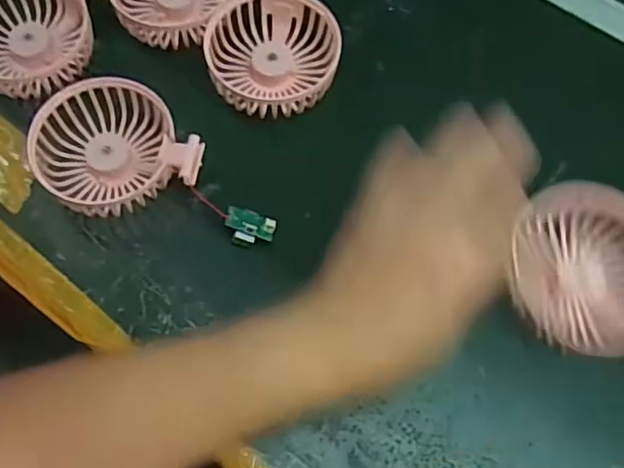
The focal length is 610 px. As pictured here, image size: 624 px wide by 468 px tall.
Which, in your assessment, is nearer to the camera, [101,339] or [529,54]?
[101,339]

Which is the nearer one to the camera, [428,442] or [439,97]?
[428,442]

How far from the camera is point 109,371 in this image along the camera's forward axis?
0.348m

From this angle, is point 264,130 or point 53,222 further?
point 264,130

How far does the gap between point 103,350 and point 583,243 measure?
0.297m

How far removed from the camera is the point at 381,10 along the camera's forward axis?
1.524 ft

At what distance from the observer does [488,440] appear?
0.351 meters

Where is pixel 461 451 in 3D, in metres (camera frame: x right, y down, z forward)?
(0.083, 0.124, 0.348)

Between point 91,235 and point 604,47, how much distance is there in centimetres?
37.7

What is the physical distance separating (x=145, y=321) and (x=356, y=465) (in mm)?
151

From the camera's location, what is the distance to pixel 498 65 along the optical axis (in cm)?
46.1

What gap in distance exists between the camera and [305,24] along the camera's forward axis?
0.440 meters

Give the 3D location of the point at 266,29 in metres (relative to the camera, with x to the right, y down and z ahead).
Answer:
(-0.034, -0.144, 0.445)

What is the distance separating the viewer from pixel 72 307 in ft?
1.197

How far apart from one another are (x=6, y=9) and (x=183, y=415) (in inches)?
12.40

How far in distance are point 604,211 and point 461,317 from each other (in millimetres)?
132

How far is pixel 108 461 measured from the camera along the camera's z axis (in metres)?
0.322

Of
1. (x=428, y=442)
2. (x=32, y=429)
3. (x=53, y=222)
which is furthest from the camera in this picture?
(x=53, y=222)

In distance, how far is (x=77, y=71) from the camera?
41.6 cm

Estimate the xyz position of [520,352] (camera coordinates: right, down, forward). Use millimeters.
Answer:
(123, 72, 371)

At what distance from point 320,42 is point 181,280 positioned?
0.195m

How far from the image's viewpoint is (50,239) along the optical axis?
38.2 cm

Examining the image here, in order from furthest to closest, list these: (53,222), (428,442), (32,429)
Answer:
(53,222) > (428,442) > (32,429)
